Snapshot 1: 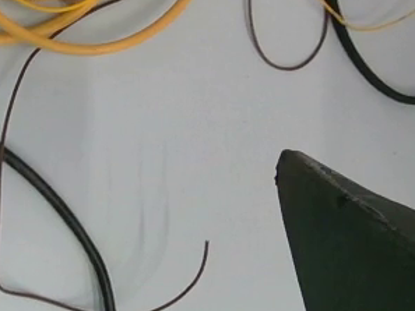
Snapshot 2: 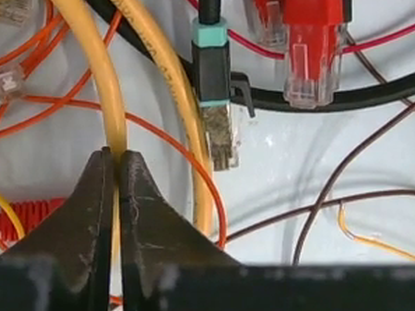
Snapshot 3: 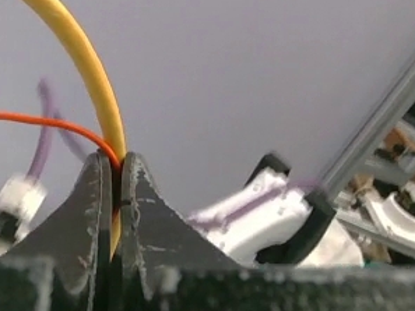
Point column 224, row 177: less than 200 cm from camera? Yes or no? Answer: Yes.
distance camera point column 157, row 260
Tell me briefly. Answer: 8.0 cm from the camera.
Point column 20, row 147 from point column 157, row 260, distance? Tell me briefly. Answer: Approximately 79.4 cm.
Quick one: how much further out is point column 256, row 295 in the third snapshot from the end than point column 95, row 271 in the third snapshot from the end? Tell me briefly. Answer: It's 6.2 cm farther away.
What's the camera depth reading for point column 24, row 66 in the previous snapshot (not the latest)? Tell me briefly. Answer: 14.7 cm.
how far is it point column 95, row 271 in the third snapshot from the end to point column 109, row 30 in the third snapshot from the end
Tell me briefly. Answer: Around 13.0 cm, point to point.
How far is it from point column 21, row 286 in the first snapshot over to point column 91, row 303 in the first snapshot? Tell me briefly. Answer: Close to 4.1 cm.
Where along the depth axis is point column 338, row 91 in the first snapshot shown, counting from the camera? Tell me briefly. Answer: Around 37.4 cm.
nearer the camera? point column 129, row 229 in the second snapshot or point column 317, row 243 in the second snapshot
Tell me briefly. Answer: Closer: point column 129, row 229 in the second snapshot
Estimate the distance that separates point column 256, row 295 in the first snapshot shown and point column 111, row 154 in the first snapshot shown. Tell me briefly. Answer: Roughly 13.5 cm.
